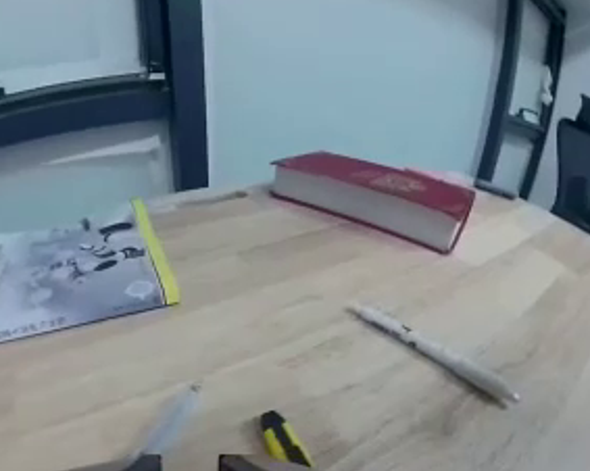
Determine whether the yellow-and-black pen at 282,436 is positioned farther from the camera than the spot at 113,278. -> no
How distant is the spot at 399,447 from the thin grey pen at 169,419 in centimeters? Round it. -> Straight line: 14 cm.
How much distance separates the camera from the thin grey pen at 169,419 in centimeters? Round it. -> 15 cm or so.
Estimate how far the spot at 468,430 lies from the yellow-and-black pen at 282,436 in the physical scene. Report lengths in centimeters. Round it. -> The distance is about 13 cm.
Guess how far the spot at 401,92 is from the lens. Report lengths in centimeters. Round it. -> Estimated at 127 cm.
camera to the spot at 334,290 longer than camera to the spot at 345,363? -> yes
dist the spot at 345,363 to the spot at 113,278 in centimeters? Round it. -> Close to 21 cm.
Compute the depth of the spot at 151,447 in camera coordinates. Report lengths in centimeters. Round it. -> 13 cm or so.
